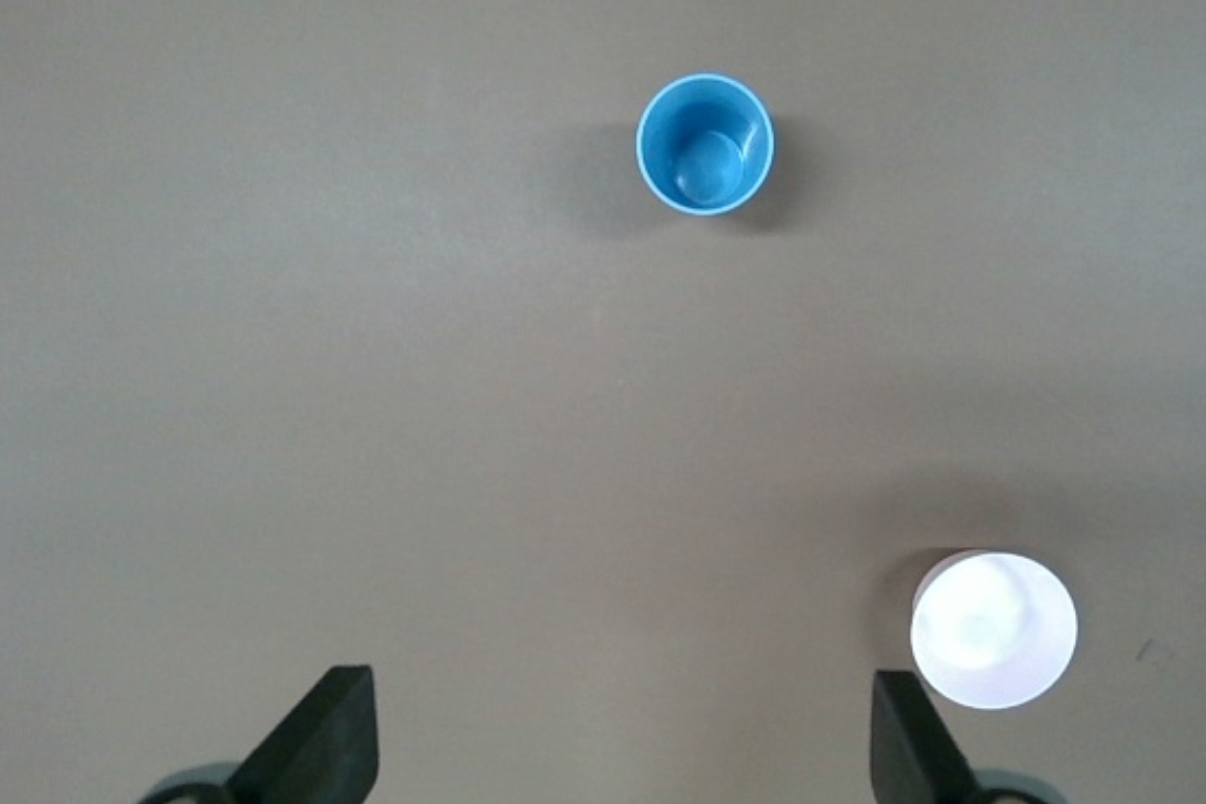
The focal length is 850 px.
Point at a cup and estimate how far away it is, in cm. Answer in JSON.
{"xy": [705, 137], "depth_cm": 60.1}
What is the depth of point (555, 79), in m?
0.607
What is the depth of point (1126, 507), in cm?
63.2
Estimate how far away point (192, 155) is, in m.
0.625
